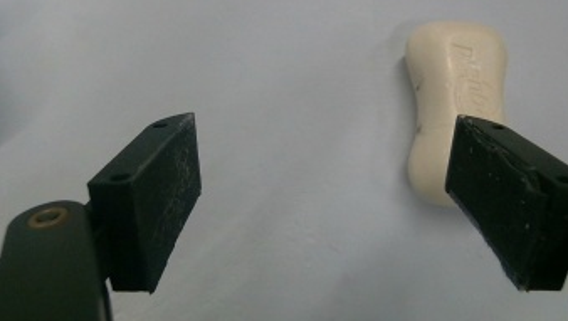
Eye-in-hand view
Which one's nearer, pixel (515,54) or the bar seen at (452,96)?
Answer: the bar seen at (452,96)
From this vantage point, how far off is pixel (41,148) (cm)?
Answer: 18.2 cm
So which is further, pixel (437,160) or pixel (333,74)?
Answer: pixel (333,74)
